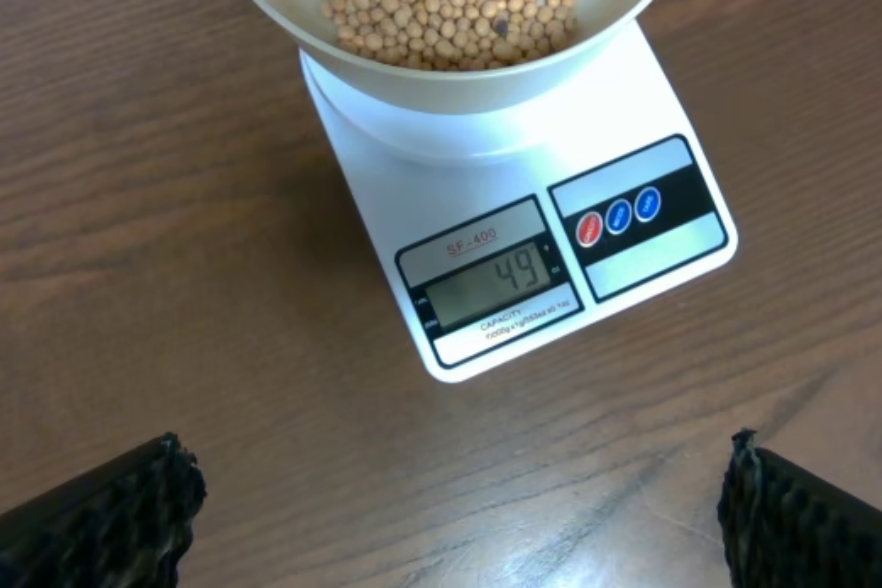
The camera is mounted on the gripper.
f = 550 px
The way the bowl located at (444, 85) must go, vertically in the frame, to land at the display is down.
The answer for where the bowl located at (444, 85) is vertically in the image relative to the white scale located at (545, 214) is up.
